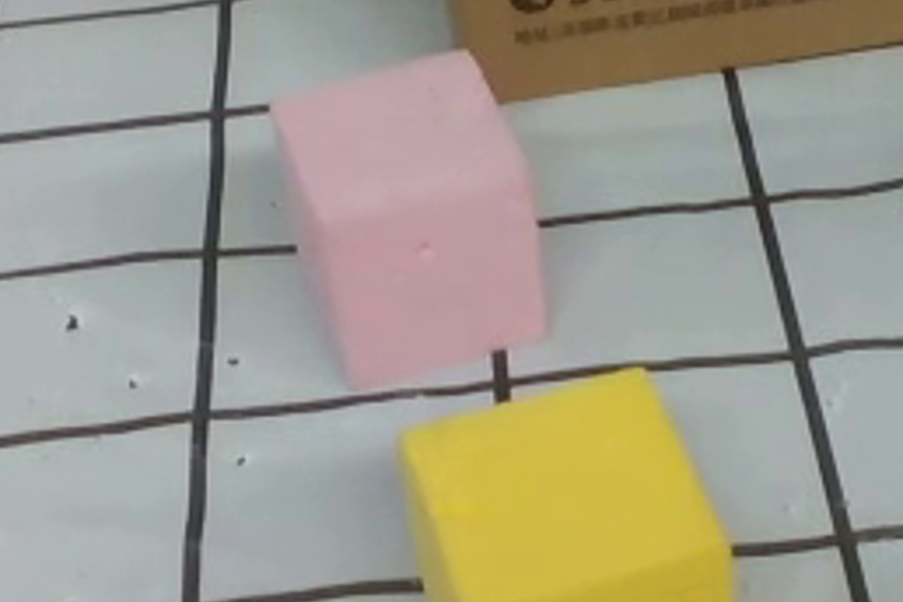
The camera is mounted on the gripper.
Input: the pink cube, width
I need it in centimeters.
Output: 3.7 cm
